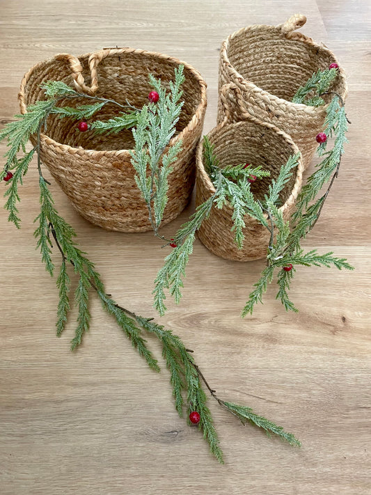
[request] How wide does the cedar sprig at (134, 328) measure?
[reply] 126 mm.
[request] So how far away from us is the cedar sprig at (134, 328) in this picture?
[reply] 1108 mm.
